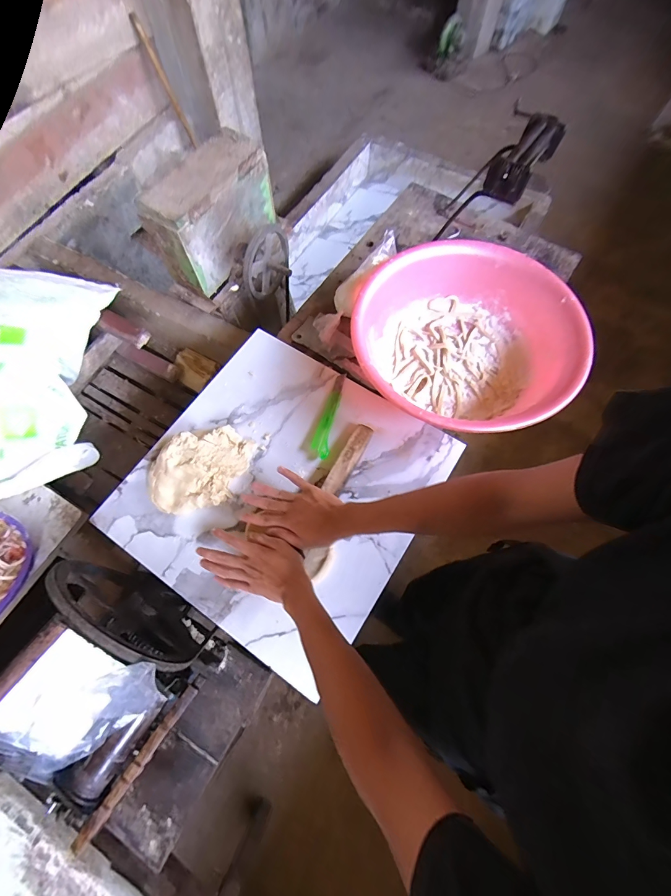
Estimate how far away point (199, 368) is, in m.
1.163
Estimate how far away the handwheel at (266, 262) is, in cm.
105.8
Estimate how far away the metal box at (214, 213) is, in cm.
99.0
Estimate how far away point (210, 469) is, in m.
0.632
